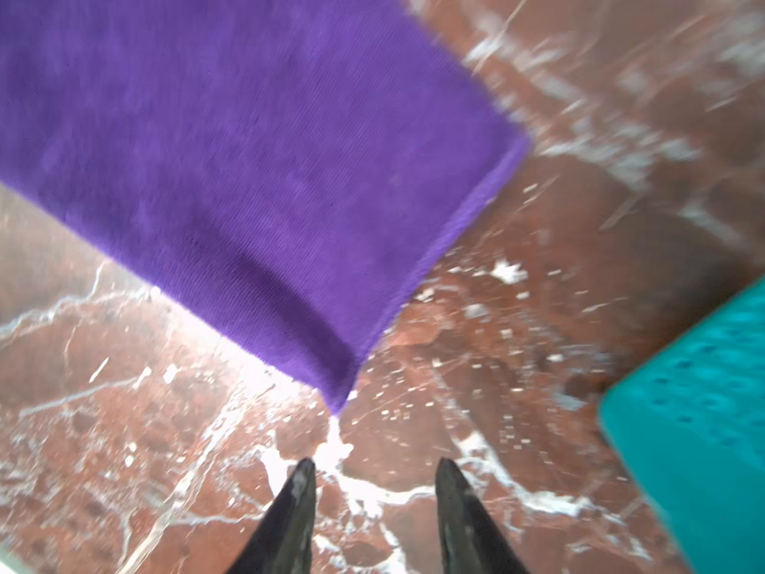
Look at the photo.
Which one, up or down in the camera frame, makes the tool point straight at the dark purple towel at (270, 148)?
up
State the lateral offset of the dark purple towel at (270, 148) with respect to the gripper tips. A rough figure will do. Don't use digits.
left by four centimetres
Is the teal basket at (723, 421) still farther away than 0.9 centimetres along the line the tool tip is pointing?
yep
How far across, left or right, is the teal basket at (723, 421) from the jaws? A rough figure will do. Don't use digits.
right by thirteen centimetres
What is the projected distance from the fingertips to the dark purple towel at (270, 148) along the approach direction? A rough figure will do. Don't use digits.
nine centimetres
